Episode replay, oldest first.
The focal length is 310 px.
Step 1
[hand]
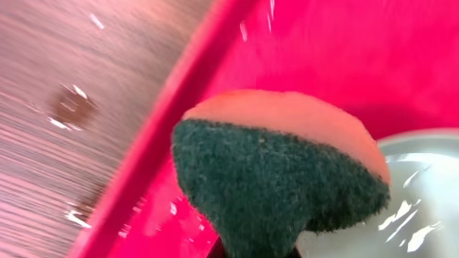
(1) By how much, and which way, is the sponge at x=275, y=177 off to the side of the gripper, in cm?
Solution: Right: 0.5 cm.
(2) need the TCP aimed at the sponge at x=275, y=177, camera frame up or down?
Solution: Up.
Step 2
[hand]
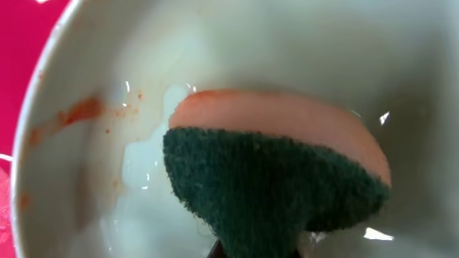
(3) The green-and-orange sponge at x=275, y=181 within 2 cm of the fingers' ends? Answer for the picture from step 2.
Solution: No.
